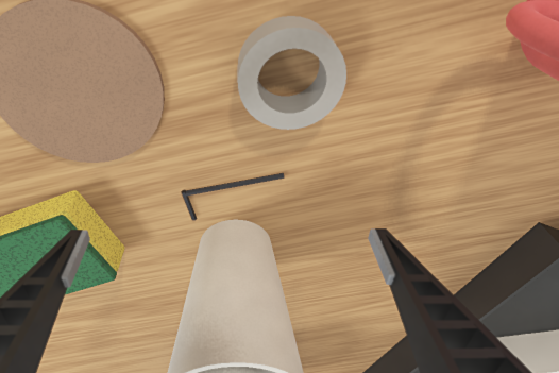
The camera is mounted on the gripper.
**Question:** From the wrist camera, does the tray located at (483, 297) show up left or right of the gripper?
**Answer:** Right

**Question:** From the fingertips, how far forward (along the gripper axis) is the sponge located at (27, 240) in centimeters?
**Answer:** 5.2 cm

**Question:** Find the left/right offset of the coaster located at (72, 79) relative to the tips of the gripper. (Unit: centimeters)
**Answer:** 7.8 cm left

